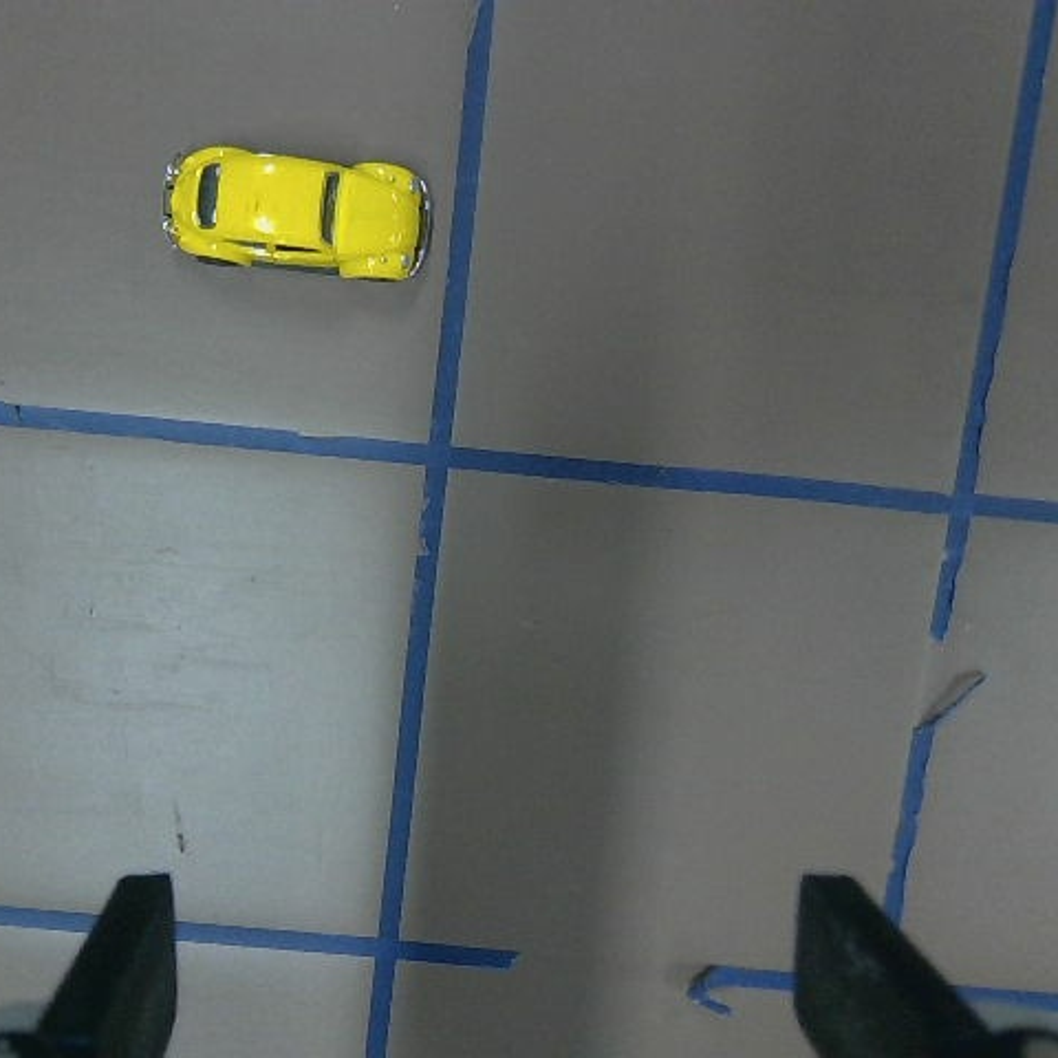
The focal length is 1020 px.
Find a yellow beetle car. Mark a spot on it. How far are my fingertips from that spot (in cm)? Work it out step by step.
Where the fingertips would meet: at (477, 898), depth ≈ 16.0 cm
Yellow beetle car: at (239, 208), depth ≈ 42.2 cm
Forward = object depth - fingertip depth = 42.2 - 16.0 = 26.2 cm
Right of the fingertips ≈ -7.9 cm
Down from the fingertips ≈ -19.0 cm
Straight-line distance = sqrt(forward^2 + right^2 + down^2) = sqrt(26.2^2 + (-7.9)^2 + (-19.0)^2) = 33.3 cm
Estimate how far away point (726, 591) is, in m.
0.473
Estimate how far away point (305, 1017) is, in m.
0.499
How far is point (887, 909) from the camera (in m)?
0.494
